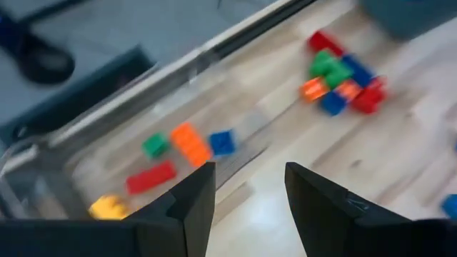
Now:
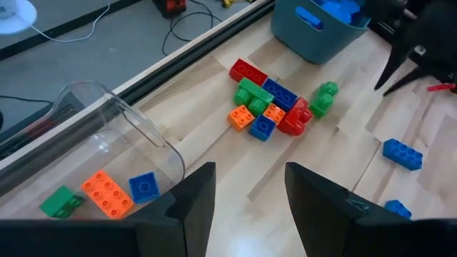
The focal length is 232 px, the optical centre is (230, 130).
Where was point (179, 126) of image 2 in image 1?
[254, 90]
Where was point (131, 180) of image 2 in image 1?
[211, 135]
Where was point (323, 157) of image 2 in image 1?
[390, 140]
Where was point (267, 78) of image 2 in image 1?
[345, 52]
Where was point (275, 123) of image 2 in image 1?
[347, 100]
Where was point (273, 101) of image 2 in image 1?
[348, 77]
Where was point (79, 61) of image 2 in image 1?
[138, 16]
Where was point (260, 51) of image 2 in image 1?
[341, 21]
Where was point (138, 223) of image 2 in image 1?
on the gripper
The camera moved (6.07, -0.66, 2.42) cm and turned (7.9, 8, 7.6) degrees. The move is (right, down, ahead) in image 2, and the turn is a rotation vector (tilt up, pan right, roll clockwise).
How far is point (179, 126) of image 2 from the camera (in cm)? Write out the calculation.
In image 1: (254, 90)
Lens distortion: small
Without the rotation = (254, 90) rotated by (-7.9, -8, -7.6) degrees = (218, 122)
Shift in x = 218 − 179 = 39 px
Pixels from centre = 218 − 230 = -12 px
Depth = (focal length × move right − pixels from centre × move ahead) ÷ shift = (232 × 6.07 − (-12) × 2.42) ÷ 39 = (1408.24 − (-29.04)) ÷ 39 = 1437.28 ÷ 39 = 36.9 cm
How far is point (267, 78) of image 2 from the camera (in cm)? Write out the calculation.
In image 1: (345, 52)
Lens distortion: small
Without the rotation = (345, 52) rotated by (-7.9, -8, -7.6) degrees = (296, 78)
Shift in x = 296 − 267 = 29 px
Pixels from centre = 296 − 230 = 66 px
Depth = (focal length × move right − pixels from centre × move ahead) ÷ shift = (232 × 6.07 − 66 × 2.42) ÷ 29 = (1408.24 − 159.72) ÷ 29 = 1248.52 ÷ 29 = 43.1 cm
